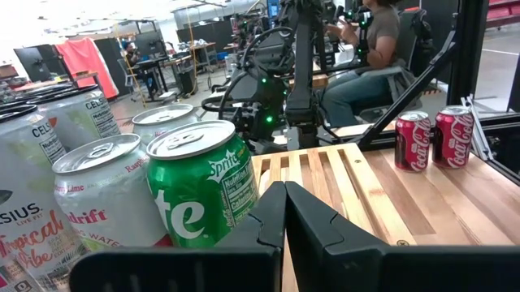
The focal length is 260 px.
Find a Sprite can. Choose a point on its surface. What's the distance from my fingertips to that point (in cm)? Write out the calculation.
Where the fingertips would meet: pixel (286, 194), depth ≈ 11.0 cm
Sprite can: pixel (203, 191), depth ≈ 14.1 cm
Ahead = object depth − fingertip depth = 14.1 − 11.0 = 3.1 cm
Right of the fingertips ≈ -4.1 cm
Down from the fingertips ≈ 0.4 cm
Total distance = √(ahead² + right² + down²) = √(3.1² + (-4.1)² + 0.4²) = 5.2 cm
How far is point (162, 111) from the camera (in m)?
0.245
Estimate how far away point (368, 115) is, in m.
1.749
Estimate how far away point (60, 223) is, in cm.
17.2
